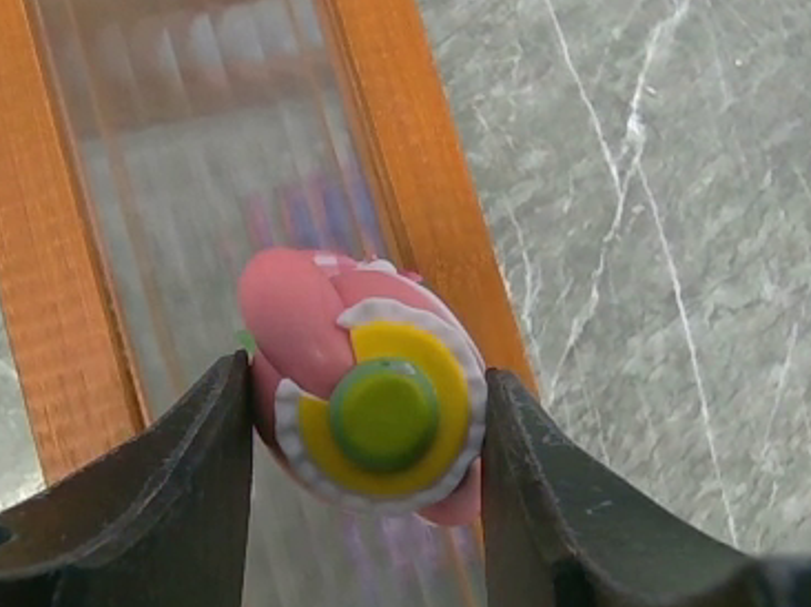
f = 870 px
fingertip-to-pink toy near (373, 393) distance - 1.8cm
